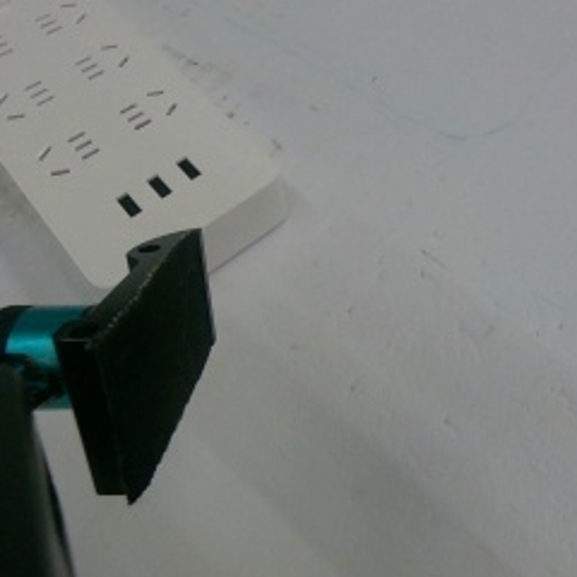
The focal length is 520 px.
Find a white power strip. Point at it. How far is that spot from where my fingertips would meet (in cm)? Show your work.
Where the fingertips would meet: pixel (401, 318), depth ~ 11.2 cm
White power strip: pixel (135, 167), depth ~ 21.5 cm
Ahead = object depth - fingertip depth = 21.5 - 11.2 = 10.3 cm
Right of the fingertips ~ -10.1 cm
Down from the fingertips ~ -5.6 cm
Straight-line distance = sqrt(ahead**2 + right**2 + down**2) = sqrt(10.3**2 + (-10.1)**2 + (-5.6)**2) = 15.5 cm
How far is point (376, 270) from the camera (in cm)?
22.7
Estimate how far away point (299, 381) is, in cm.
20.3
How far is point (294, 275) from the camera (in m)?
0.225
